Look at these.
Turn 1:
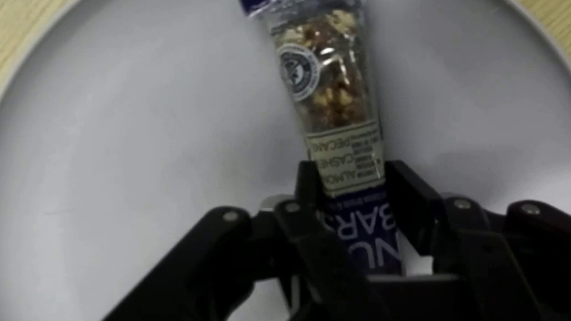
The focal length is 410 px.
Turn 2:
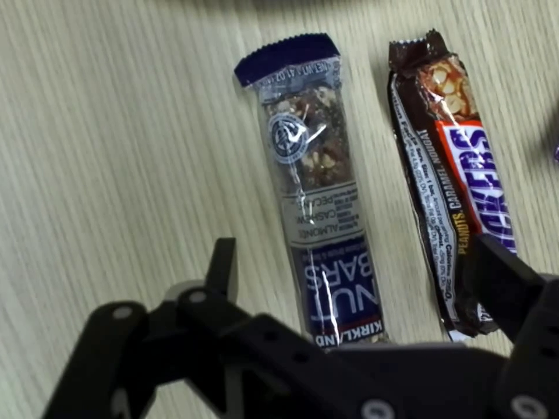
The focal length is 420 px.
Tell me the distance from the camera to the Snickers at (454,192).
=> Its depth is about 0.184 m.
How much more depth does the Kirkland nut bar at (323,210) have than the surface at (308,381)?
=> The Kirkland nut bar at (323,210) sits 0.100 m further back.
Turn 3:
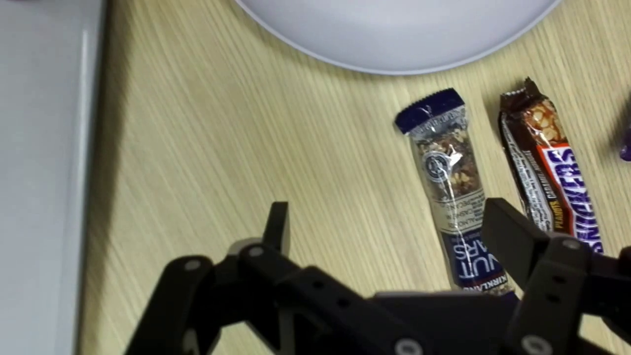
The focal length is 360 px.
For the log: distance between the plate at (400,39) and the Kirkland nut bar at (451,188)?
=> I get 0.100 m.
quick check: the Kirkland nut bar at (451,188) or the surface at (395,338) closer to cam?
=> That's the surface at (395,338).
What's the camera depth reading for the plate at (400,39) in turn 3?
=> Maybe 0.229 m.
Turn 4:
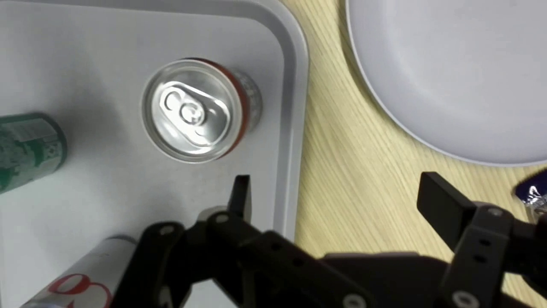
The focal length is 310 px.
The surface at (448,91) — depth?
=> 0.254 m from the camera.
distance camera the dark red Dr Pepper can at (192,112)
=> The dark red Dr Pepper can at (192,112) sits about 0.159 m away.
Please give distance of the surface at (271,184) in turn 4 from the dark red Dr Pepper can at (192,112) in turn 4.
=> Around 0.133 m.
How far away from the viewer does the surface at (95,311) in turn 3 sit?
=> Around 0.256 m.
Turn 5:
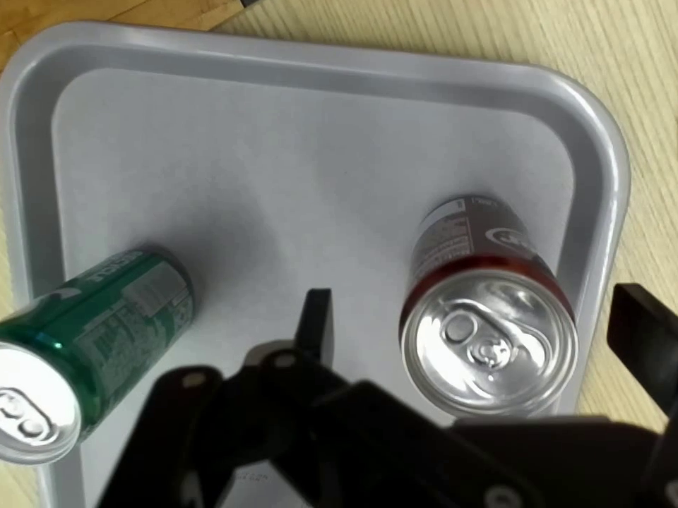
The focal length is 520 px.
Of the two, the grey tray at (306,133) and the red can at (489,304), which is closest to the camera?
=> Pretty sure it's the red can.
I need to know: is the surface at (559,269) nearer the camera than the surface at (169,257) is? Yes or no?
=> yes
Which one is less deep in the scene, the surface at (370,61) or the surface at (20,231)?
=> Pretty sure it's the surface at (370,61).
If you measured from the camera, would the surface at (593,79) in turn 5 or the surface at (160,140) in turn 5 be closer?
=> The surface at (593,79) in turn 5 is closer to the camera.
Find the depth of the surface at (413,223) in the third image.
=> The surface at (413,223) in the third image sits about 0.252 m away.
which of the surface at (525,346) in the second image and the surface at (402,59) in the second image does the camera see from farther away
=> I think the surface at (402,59) in the second image.
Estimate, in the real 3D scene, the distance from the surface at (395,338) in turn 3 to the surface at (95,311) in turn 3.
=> It's about 0.262 m.
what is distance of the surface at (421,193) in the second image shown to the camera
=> Maybe 0.196 m.
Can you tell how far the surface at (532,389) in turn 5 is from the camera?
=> Close to 0.151 m.
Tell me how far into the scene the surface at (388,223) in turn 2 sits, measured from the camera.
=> It's roughly 0.201 m from the lens.
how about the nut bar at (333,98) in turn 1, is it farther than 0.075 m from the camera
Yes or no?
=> yes
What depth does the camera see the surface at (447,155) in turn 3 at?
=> I'd say 0.227 m.
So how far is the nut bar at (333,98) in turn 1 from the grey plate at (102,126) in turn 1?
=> Estimated: 0.097 m.
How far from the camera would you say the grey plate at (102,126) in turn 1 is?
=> Approximately 0.168 m.
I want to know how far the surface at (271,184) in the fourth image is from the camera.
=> 0.276 m, roughly.
